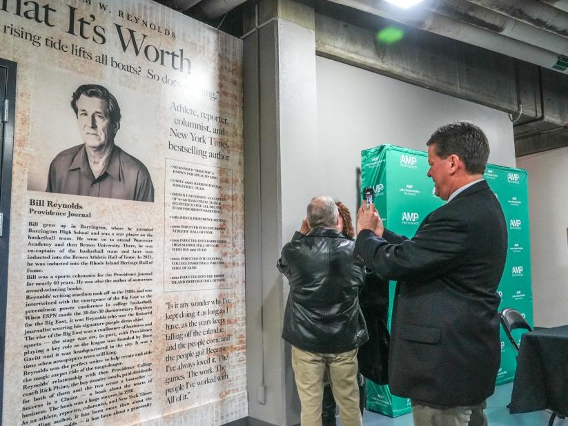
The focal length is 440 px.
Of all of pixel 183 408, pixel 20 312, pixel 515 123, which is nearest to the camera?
pixel 20 312

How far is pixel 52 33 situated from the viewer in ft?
8.27

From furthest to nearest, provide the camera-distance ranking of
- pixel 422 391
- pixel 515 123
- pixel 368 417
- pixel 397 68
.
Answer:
pixel 515 123 > pixel 397 68 > pixel 368 417 > pixel 422 391

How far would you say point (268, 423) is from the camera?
3.02m

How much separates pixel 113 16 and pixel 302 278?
200 centimetres

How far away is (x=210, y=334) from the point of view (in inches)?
119

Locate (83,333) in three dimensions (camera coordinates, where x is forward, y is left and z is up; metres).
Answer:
(2.46, 1.11, -0.67)

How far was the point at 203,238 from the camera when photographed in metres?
3.05

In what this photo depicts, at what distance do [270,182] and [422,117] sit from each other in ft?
6.98

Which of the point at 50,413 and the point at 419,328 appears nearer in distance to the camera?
the point at 419,328

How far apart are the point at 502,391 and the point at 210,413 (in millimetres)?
2780

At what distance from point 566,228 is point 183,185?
625 centimetres

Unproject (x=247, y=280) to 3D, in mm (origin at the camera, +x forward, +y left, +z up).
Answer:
(3277, 272, -504)

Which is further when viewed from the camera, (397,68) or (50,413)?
(397,68)

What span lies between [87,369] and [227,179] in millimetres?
1521

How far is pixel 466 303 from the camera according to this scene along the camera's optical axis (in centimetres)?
142

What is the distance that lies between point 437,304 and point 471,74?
4.30 meters

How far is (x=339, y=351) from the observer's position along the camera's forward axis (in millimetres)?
2393

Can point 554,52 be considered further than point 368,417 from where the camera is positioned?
Yes

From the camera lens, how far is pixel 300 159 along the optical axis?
326 cm

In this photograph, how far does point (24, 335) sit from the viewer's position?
2.28 m

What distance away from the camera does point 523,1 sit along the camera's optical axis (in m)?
3.54

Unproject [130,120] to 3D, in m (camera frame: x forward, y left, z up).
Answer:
(2.79, 0.96, 0.58)
